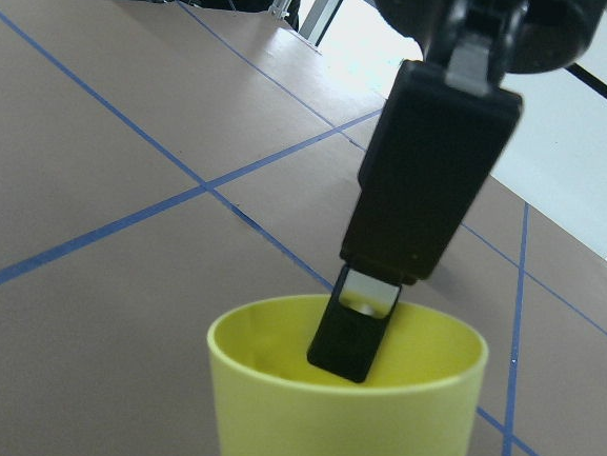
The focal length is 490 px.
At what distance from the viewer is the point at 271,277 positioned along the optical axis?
0.479 m

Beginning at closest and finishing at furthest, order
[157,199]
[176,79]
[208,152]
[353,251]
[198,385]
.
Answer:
[353,251], [198,385], [157,199], [208,152], [176,79]

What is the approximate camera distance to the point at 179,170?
53.3cm

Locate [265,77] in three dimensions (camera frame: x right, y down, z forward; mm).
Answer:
(-68, -273, 882)

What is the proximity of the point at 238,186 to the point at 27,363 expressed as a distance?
310mm

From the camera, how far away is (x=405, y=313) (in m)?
0.170

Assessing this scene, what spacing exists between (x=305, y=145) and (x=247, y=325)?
604 millimetres

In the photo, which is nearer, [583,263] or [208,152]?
[208,152]

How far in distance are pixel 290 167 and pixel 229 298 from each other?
0.287 meters

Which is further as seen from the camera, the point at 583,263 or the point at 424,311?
the point at 583,263

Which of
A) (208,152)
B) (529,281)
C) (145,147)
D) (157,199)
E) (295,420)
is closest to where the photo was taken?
(295,420)

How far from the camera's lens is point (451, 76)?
0.112 metres

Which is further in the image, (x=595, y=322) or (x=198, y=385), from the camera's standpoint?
(x=595, y=322)

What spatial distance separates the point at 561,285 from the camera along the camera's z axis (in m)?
0.862

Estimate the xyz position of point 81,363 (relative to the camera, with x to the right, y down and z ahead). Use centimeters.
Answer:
(-14.3, 8.7, 31.9)

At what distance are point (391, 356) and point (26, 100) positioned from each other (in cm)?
47.4

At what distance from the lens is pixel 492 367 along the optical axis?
0.558 metres

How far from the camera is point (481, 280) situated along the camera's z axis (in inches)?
28.08

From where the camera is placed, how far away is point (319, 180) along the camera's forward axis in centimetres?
68.5

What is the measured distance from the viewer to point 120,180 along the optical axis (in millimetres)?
471

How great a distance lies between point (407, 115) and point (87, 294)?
0.315 metres

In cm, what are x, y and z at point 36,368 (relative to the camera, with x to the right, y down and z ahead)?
(-16.3, 8.5, 30.3)

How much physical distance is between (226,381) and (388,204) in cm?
6.2
